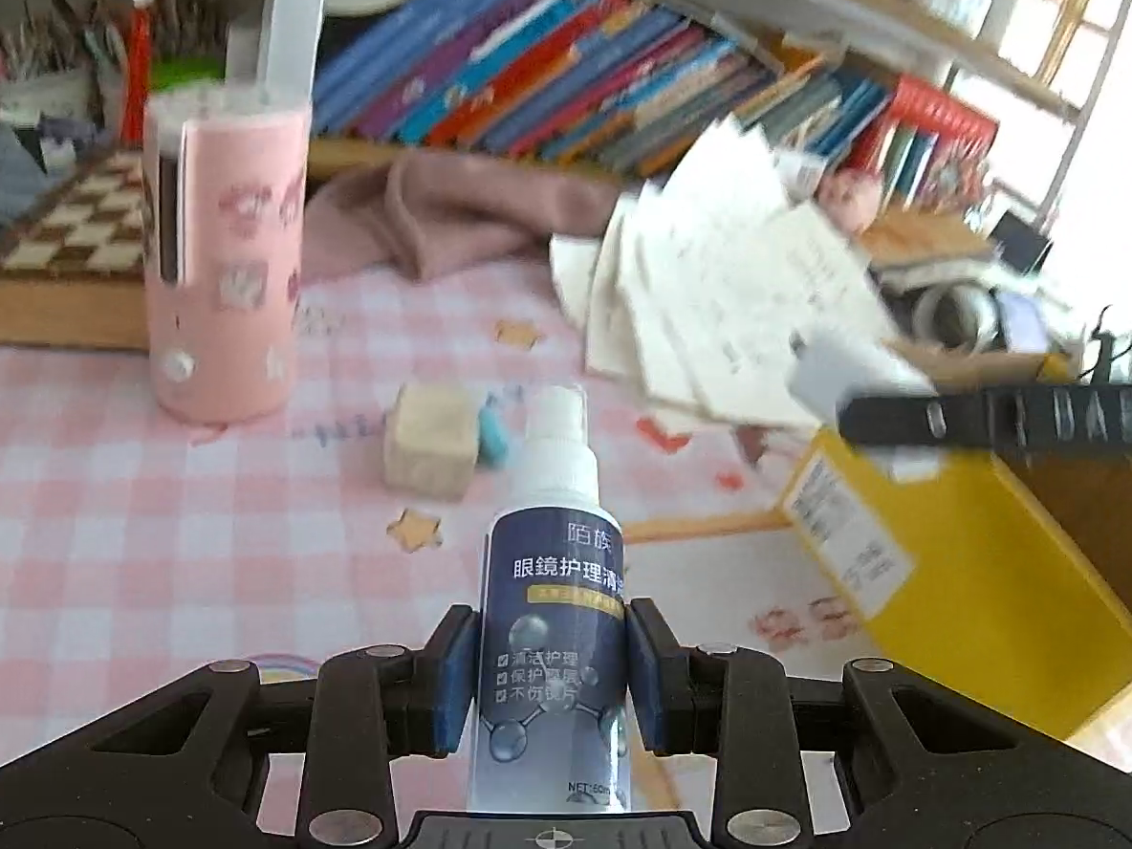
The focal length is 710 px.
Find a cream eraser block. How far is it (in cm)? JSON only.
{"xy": [429, 427], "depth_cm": 34.9}
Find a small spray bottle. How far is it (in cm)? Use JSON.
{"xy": [552, 751], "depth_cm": 11.3}
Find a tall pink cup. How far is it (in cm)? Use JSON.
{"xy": [222, 146], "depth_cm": 25.9}
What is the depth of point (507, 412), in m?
0.421
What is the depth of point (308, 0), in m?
0.451
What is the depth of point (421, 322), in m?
0.472
